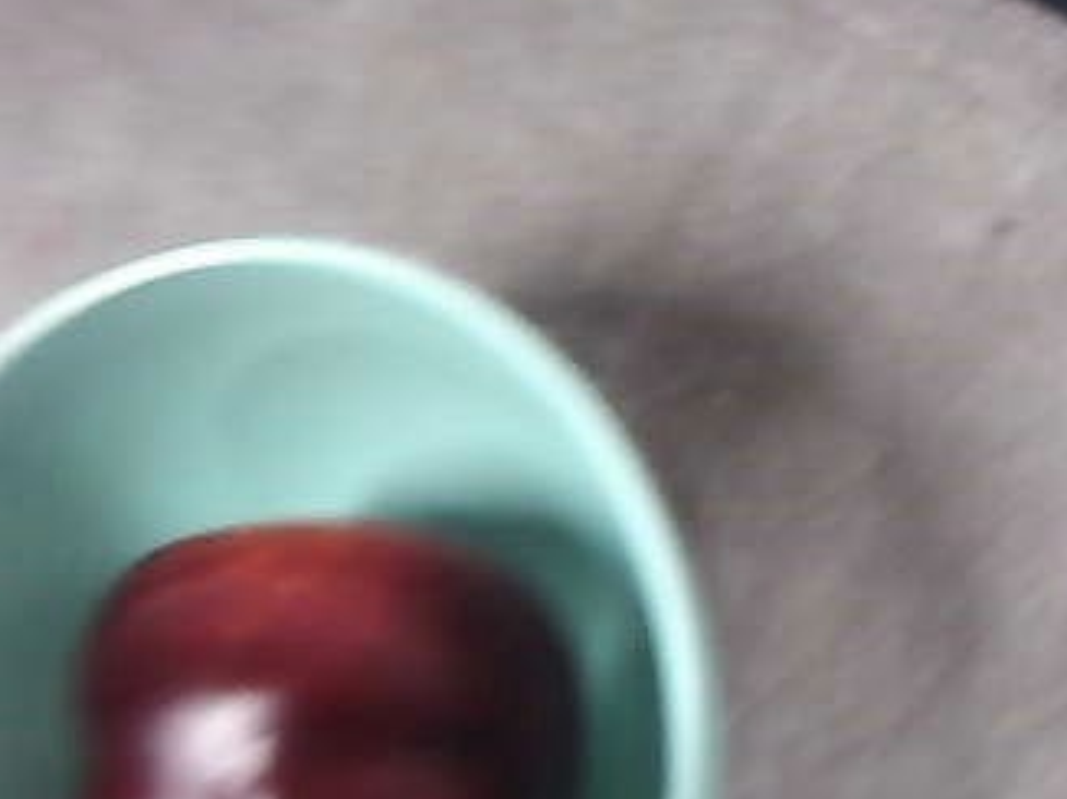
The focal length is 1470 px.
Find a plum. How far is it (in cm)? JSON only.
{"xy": [325, 751], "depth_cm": 16.8}
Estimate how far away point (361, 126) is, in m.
0.236
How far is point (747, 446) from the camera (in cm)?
21.0
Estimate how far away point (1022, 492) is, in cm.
19.7
